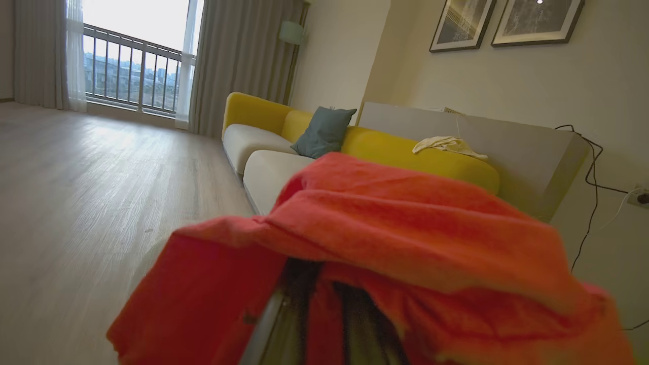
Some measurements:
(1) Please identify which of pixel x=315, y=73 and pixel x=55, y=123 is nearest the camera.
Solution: pixel x=55, y=123
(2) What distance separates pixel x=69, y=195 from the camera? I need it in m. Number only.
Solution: 1.15
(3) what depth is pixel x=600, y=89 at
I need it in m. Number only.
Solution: 1.06
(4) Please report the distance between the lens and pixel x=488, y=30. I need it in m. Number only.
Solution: 1.56
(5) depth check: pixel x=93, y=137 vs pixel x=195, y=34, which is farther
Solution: pixel x=195, y=34
